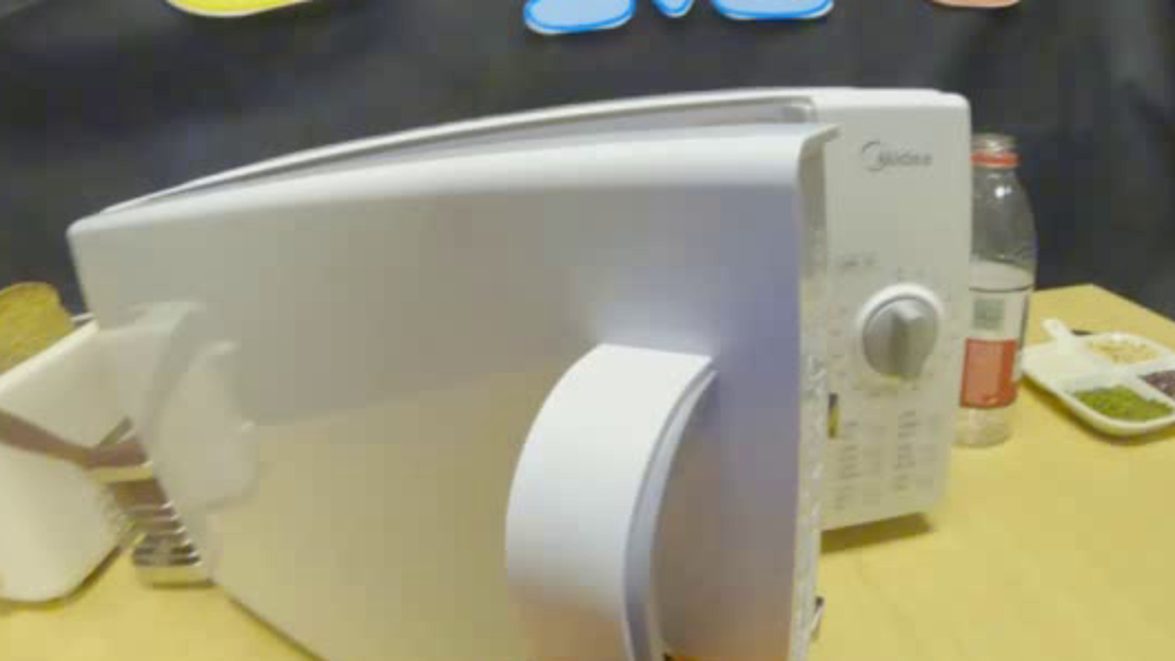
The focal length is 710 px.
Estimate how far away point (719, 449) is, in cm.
12.5
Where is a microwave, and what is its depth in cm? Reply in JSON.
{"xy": [528, 333], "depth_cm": 13.0}
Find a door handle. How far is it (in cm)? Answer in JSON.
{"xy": [604, 535], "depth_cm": 10.1}
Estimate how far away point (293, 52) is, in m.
0.66
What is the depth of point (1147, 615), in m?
0.28
